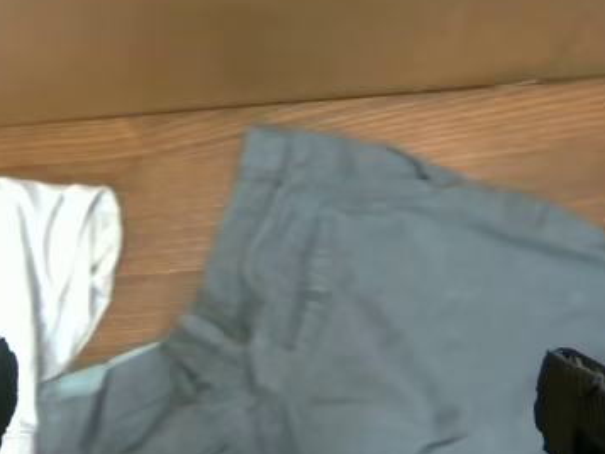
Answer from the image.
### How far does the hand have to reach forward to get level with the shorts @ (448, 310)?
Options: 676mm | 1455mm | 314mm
314mm

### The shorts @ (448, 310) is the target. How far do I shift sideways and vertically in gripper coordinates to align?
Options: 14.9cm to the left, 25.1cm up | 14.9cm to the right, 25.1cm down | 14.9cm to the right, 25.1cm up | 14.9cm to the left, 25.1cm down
14.9cm to the right, 25.1cm down

